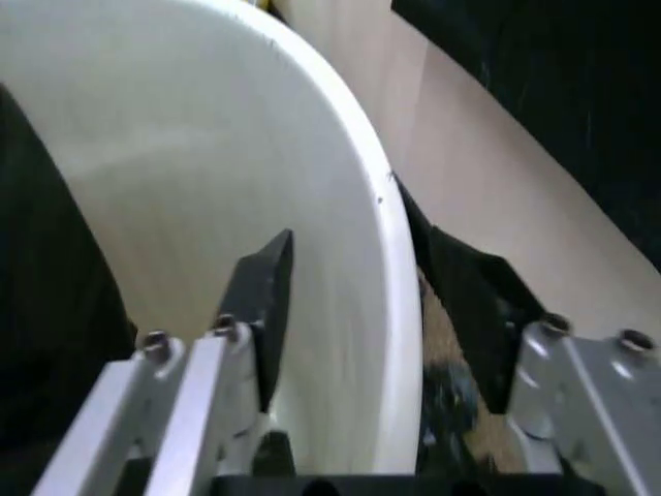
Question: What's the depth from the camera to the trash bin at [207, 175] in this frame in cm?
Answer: ~18.6 cm

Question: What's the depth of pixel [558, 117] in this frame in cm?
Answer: ~19.4 cm

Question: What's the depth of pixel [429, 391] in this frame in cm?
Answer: ~34.9 cm

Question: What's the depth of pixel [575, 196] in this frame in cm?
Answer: ~23.2 cm

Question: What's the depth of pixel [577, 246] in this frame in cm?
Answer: ~24.2 cm

